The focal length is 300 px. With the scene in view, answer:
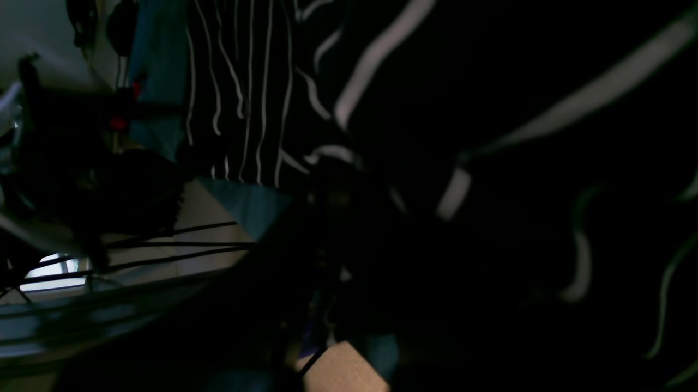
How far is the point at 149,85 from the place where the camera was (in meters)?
0.43

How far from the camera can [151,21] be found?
1.389 feet
